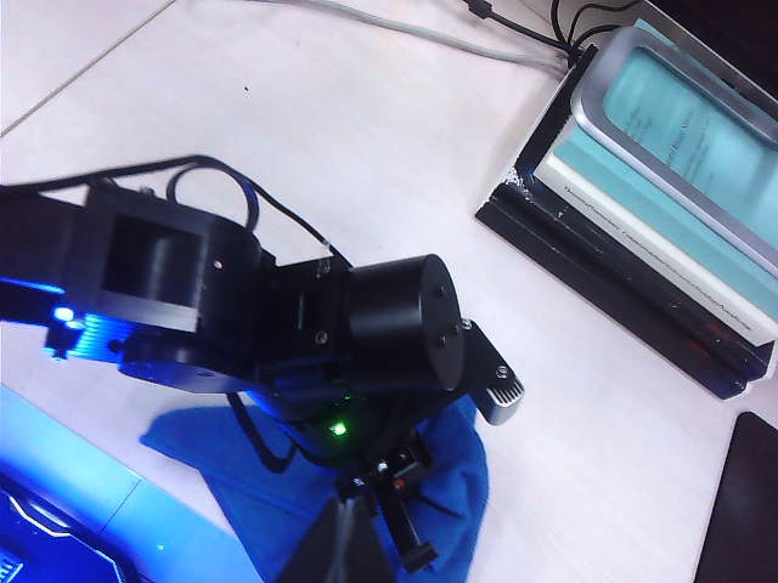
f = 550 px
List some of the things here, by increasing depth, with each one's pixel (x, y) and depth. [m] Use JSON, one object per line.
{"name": "blue cloth", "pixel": [270, 514], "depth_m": 0.365}
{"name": "silver framed case", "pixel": [587, 101], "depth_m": 0.448}
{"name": "teal book", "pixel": [618, 180], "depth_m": 0.449}
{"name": "black flat device", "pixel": [740, 544], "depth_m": 0.475}

